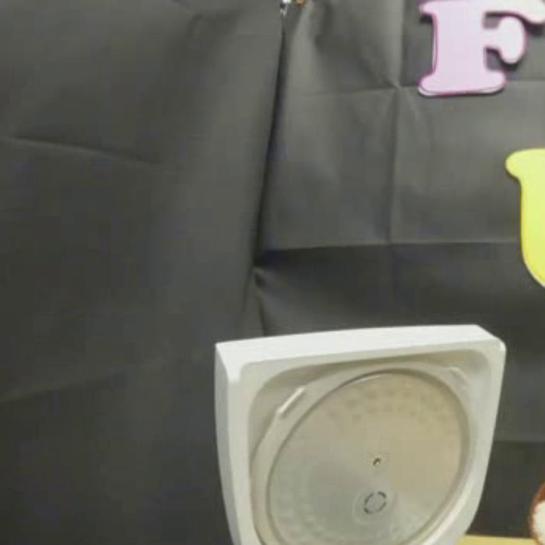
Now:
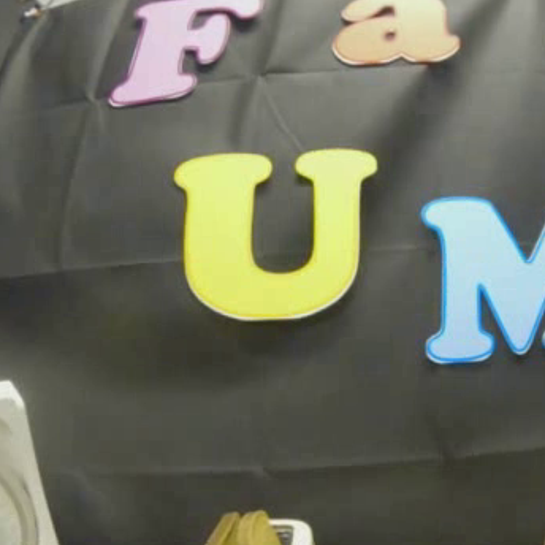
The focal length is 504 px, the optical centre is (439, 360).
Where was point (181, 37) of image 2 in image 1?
[478, 35]
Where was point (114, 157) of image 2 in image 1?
[435, 143]
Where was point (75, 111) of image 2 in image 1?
[382, 96]
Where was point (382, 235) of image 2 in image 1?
out of view
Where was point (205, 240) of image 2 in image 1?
[541, 226]
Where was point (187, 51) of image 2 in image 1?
[489, 50]
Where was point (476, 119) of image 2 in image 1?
out of view
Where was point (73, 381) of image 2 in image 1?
hidden
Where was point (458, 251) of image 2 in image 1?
out of view
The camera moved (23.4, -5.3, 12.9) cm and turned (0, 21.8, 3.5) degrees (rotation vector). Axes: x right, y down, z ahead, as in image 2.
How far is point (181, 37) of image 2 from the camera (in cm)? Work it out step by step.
Same point in image 1: (478, 35)
Lens distortion: too large to triangulate
Depth by eye ~ 74.3 cm
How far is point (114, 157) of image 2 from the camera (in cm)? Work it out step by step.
Same point in image 1: (435, 143)
Lens distortion: too large to triangulate
Depth by eye ~ 74.5 cm
